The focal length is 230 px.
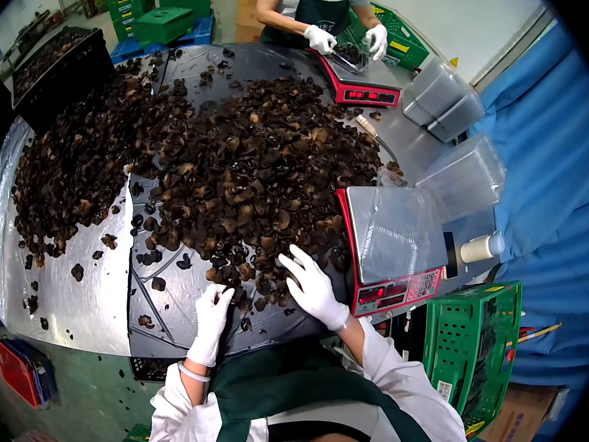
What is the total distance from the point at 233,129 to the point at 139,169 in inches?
10.76

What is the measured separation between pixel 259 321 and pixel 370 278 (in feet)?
0.876

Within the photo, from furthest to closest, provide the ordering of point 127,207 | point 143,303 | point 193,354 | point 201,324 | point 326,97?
point 326,97 > point 127,207 > point 143,303 > point 201,324 > point 193,354

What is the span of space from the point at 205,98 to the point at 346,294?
28.08 inches

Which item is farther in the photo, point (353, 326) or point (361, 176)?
point (361, 176)

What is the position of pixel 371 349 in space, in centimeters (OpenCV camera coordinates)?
(14.7, 23.6, 35.5)

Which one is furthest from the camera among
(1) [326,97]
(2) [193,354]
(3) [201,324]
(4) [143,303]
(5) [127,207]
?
(1) [326,97]

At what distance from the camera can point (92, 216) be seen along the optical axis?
1.403ft

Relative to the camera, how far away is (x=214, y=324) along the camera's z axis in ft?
1.248

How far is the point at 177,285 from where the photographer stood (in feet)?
1.487

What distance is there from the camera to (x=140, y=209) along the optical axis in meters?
0.487

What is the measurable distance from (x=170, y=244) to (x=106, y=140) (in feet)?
1.267

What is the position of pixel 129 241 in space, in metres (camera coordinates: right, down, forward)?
(-0.408, 0.049, 0.453)

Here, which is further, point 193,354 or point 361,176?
point 361,176

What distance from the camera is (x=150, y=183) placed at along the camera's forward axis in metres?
0.510

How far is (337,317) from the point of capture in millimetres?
393

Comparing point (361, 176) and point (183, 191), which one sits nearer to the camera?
point (183, 191)

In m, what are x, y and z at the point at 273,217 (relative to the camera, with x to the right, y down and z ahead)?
(-0.049, -0.009, 0.518)

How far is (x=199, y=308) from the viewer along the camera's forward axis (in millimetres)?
394

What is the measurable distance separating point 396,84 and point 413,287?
0.747 metres

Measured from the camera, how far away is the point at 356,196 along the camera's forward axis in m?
0.499

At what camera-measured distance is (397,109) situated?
82.4 centimetres

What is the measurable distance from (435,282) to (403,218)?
23.4 centimetres
